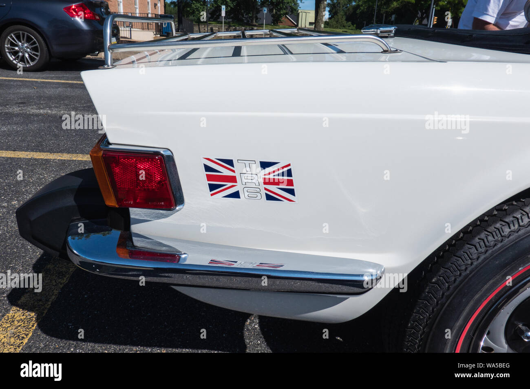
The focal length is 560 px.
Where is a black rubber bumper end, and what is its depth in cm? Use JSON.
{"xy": [60, 210], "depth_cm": 139.1}
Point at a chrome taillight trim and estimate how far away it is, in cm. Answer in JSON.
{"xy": [166, 161], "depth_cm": 114.4}
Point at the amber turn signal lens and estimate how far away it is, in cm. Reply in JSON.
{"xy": [102, 174], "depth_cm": 118.9}
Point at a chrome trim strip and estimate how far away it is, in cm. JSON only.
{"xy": [194, 274], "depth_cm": 117.8}
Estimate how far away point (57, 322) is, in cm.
164.1
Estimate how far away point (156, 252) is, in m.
1.206
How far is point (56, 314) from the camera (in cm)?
167.5
